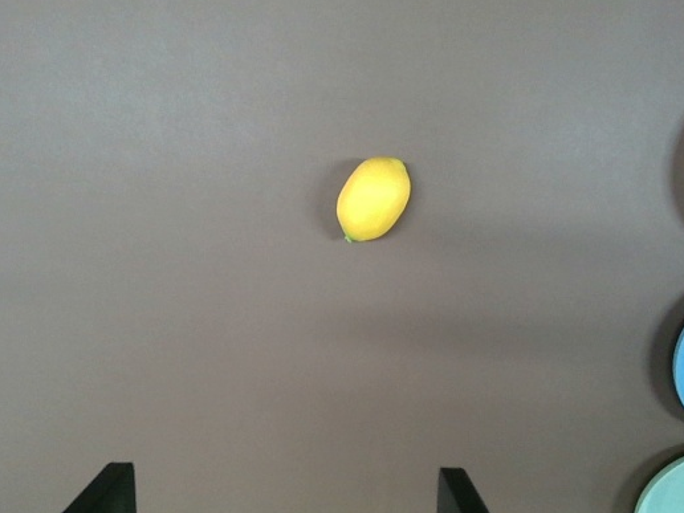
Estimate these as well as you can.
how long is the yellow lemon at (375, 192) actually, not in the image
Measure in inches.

3.7 in

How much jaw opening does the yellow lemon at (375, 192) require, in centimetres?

6.2 cm

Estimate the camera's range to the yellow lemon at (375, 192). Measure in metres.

0.487 m

